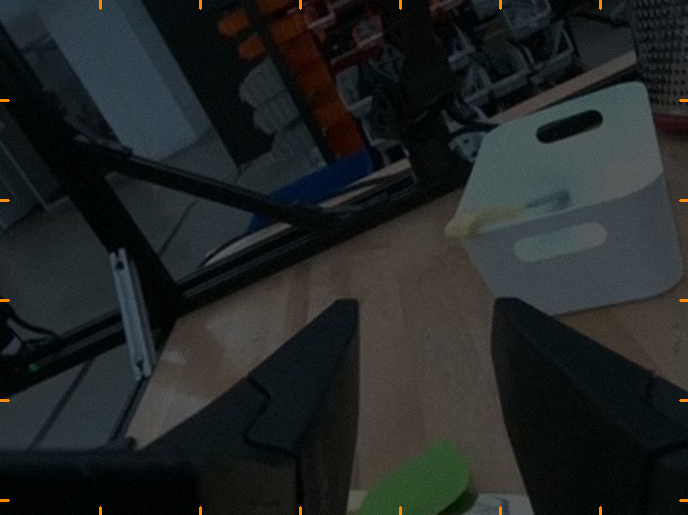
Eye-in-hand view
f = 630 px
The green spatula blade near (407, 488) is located 0.28 metres from the end effector's fingertips.
